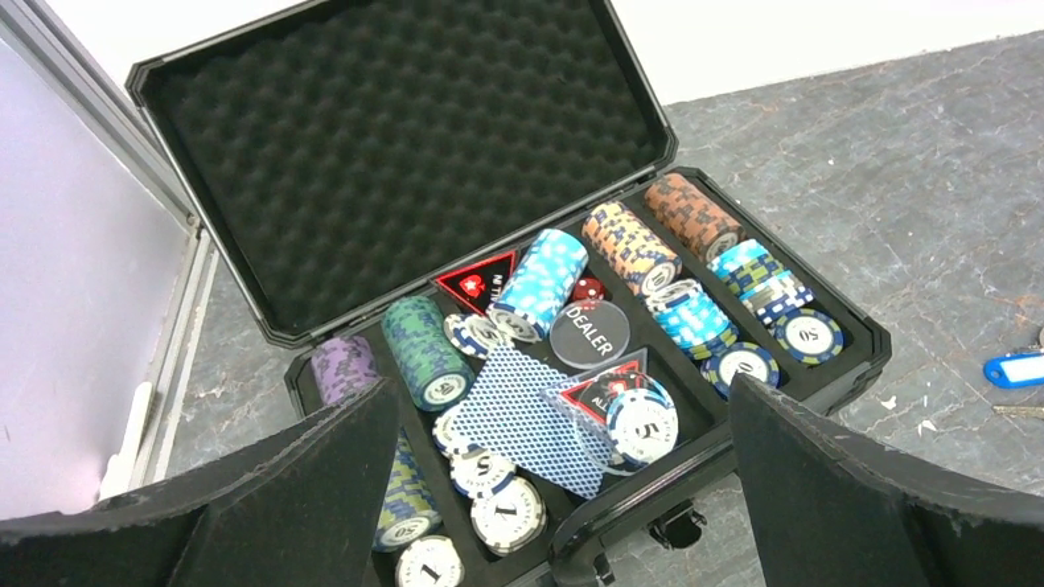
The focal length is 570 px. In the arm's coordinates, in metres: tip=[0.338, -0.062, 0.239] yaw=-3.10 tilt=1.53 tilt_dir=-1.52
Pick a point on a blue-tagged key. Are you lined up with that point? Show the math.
Blue-tagged key: at (1014, 370)
Where the gripper would land if lowered vertically: (599, 534)
Error right in the picture ≈ 0.269 m
Error up in the picture ≈ 0.119 m
Picture right, in the arm's axes = (cos(yaw), sin(yaw)) = (cos(-3.10), sin(-3.10)) = (-0.999, -0.042)
Picture up, in the arm's axes = (-sin(yaw), cos(yaw)) = (0.042, -0.999)
Move = error right × picture right + error up × picture up = 0.269 × (-0.999, -0.042) + 0.119 × (0.042, -0.999) = (-0.264, -0.130) m
Goal = tip + move = (0.338, -0.062) + (-0.264, -0.130) = (0.074, -0.192) m
Distance to move = √((-0.264)² + (-0.130)²) = 0.294 m
Lined up (within 0.02 m)? 0.294 ≥ 0.02, so no
